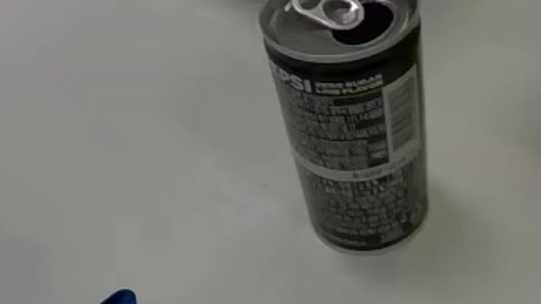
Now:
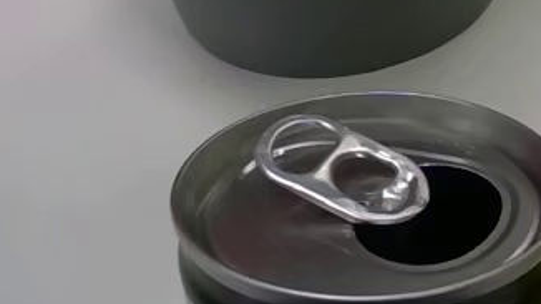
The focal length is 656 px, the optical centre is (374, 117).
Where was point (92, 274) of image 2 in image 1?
[165, 103]
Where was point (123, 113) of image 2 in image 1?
[182, 19]
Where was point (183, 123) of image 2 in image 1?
[222, 25]
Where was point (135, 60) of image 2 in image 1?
out of view
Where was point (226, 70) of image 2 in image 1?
out of view
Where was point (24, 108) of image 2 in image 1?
[114, 15]
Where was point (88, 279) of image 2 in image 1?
[163, 105]
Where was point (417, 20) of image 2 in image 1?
out of view
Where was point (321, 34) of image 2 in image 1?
out of view
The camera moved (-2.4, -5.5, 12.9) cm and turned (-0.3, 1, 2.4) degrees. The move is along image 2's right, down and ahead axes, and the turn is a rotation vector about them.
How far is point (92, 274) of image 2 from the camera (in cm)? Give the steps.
Match in image 1: (165, 103)
Lens distortion: small
Corrected for the turn = (165, 103) rotated by (0.3, -1, -2.4) degrees = (152, 109)
Parallax in y = 109 - 274 = -165 px
Pixels from centre = 109 - 117 = -8 px
Depth = (focal length * move down - pixels from centre * move ahead) / parallax = (656 * (-5.5) - (-8) * 12.9) / (-165) = (-3608 - (-103.2)) / (-165) = -3504.8 / (-165) = 21.2 cm
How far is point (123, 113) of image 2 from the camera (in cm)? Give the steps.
Match in image 1: (182, 19)
Lens distortion: small
Corrected for the turn = (182, 19) rotated by (0.3, -1, -2.4) degrees = (165, 23)
Parallax in y = 23 - 113 = -90 px
Pixels from centre = 23 - 117 = -94 px
Depth = (focal length * move down - pixels from centre * move ahead) / parallax = (656 * (-5.5) - (-94) * 12.9) / (-90) = (-3608 - (-1212.6)) / (-90) = -2395.4 / (-90) = 26.6 cm
